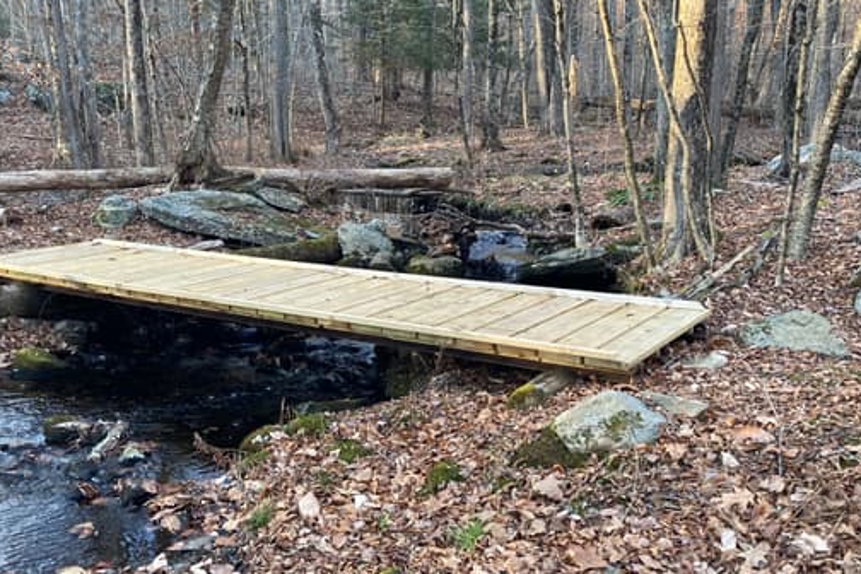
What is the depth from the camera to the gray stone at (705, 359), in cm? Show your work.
Edges: (682, 366), (727, 356)
Real size across the view: about 35.4 cm
Size in pixels = sqrt((727 - 682)^2 + (366 - 356)^2) = 46 px
Focal length: about 820 px
Depth = focal length * real size / size in pixels = 820 * 35.4 / 46 = 631.0 cm
